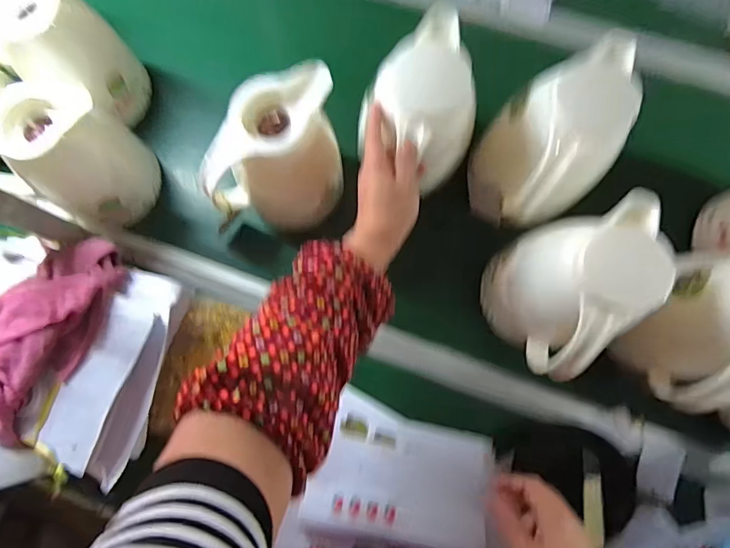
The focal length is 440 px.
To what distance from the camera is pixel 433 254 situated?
656mm

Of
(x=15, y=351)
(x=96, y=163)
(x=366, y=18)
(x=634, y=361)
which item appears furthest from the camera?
(x=366, y=18)

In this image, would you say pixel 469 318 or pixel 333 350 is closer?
pixel 333 350

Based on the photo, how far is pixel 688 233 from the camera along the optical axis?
66.7 centimetres

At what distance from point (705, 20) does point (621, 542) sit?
0.729 m

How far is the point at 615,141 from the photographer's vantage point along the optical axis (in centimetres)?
50.3

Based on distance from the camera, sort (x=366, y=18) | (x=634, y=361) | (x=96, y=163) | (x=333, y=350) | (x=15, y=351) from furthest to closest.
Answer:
1. (x=366, y=18)
2. (x=634, y=361)
3. (x=96, y=163)
4. (x=15, y=351)
5. (x=333, y=350)

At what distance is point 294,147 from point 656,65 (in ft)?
2.063

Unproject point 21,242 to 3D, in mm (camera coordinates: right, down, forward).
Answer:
(-427, -39, 511)

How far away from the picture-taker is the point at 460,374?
23.98 inches

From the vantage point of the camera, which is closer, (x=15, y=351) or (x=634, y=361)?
(x=15, y=351)

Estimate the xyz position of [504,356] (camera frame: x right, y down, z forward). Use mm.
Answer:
(192, 115, 642)

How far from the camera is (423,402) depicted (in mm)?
607

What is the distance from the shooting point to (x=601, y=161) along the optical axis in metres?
0.518

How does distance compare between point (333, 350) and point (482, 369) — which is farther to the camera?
point (482, 369)

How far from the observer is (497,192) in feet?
1.914

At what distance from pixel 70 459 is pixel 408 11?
0.802 m

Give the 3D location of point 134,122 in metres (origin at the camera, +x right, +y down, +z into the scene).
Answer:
(-0.322, -0.212, 0.590)

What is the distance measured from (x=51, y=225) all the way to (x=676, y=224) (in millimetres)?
808

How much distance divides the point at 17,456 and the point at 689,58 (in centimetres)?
105.4

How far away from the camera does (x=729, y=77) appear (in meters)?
0.715

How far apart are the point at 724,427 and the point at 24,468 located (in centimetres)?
83.7

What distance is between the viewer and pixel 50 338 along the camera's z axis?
437 millimetres
